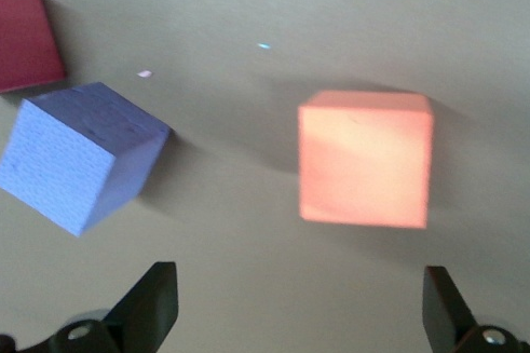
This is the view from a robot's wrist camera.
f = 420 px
Relative to the purple block seen at (82, 150), which way, left or right in the camera view, is the gripper's sideways misalignment?
=> Right
If this photo were turned upside down, would the pink block seen at (17, 51) show up to the right or left of the orange block seen at (365, 140)?
=> Right
A robot computes the horizontal offset from the orange block seen at (365, 140) to the purple block seen at (82, 150) in image pixels, with x increasing rightward. Is that offset positive or negative?
=> Negative
